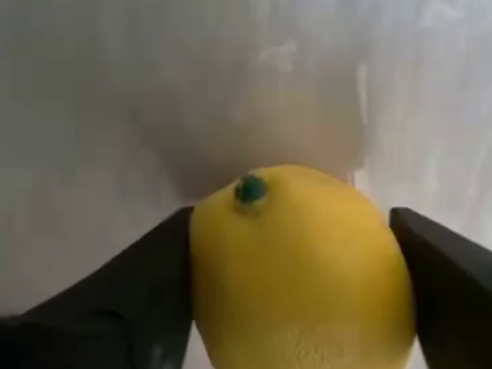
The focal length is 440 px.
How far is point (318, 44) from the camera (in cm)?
10.5
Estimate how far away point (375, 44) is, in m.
0.107
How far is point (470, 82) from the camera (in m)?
0.118
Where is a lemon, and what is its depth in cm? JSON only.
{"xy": [301, 286], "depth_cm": 7.8}
